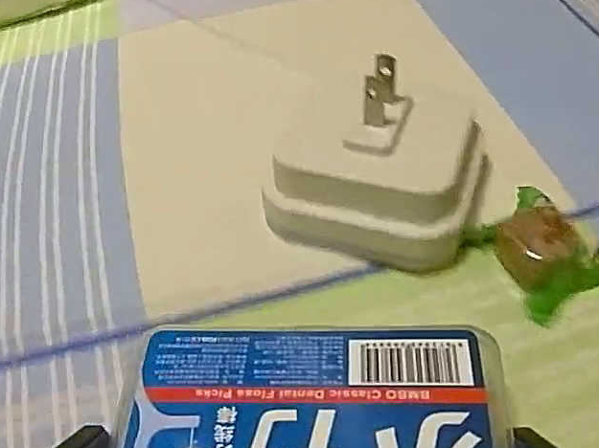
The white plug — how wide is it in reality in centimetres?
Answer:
6.2 cm.
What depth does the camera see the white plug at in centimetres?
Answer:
20.5 cm.
